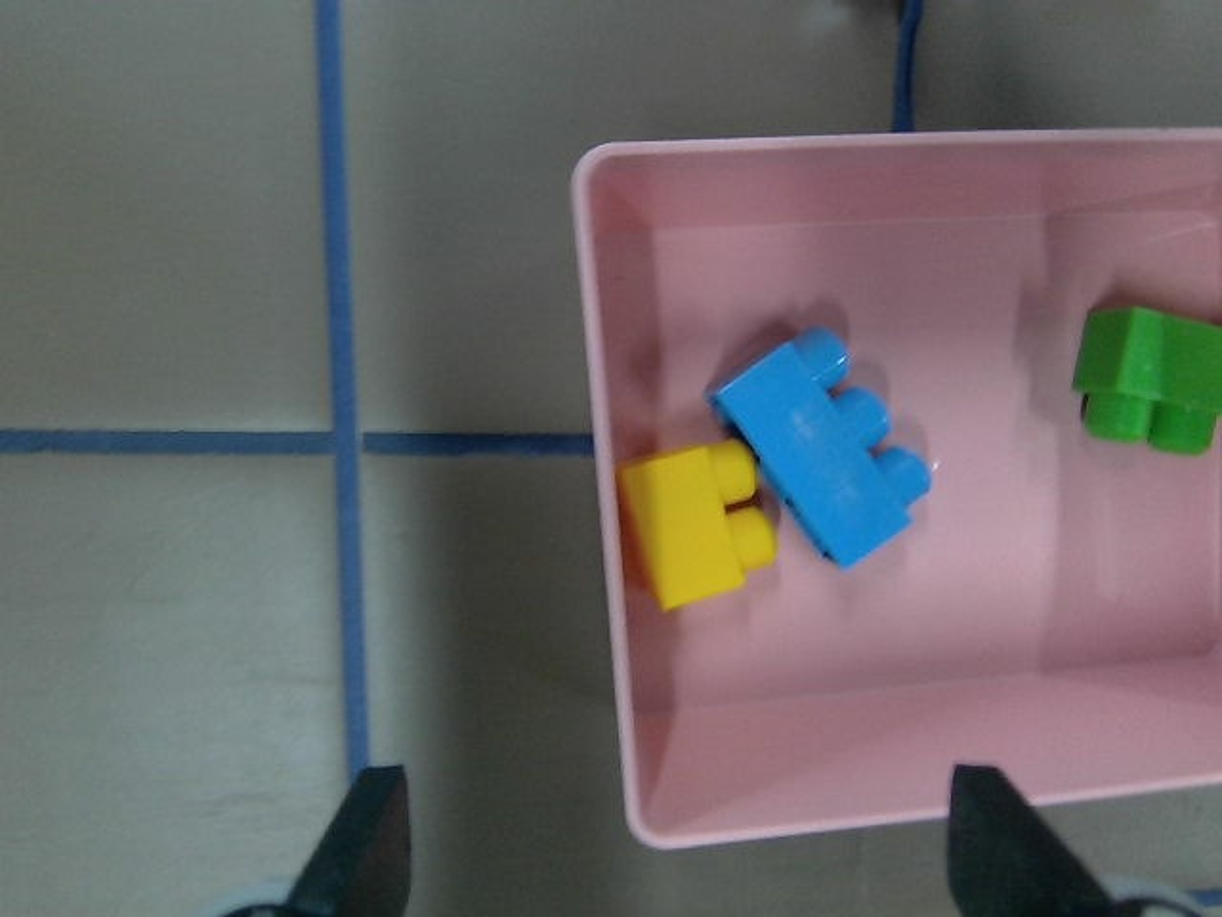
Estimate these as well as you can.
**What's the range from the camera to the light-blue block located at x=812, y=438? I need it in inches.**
14.7 inches

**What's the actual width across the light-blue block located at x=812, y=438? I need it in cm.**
5.9 centimeters

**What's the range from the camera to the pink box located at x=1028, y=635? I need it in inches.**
16.9 inches

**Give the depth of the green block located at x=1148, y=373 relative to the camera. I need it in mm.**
387 millimeters

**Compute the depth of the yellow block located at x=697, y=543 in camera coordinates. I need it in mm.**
375 millimeters

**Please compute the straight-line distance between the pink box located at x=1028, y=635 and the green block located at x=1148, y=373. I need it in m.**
0.134 meters

